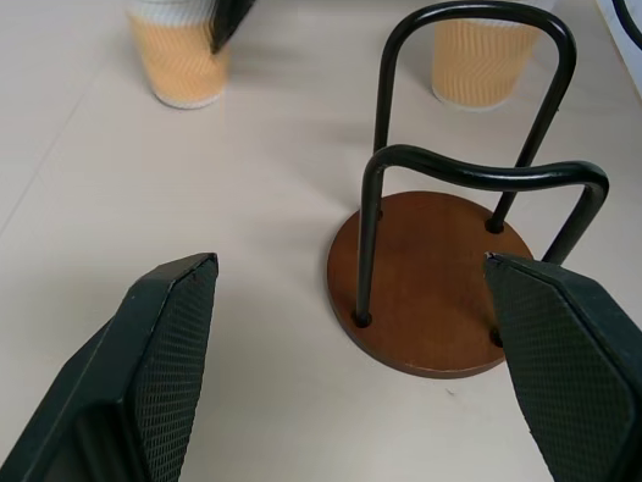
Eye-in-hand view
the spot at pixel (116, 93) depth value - 34 centimeters
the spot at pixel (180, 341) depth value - 8 centimeters
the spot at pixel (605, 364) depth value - 7 centimeters
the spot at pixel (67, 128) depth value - 32 centimeters
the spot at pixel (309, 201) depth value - 28 centimeters
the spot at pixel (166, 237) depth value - 27 centimeters
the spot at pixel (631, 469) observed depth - 6 centimeters
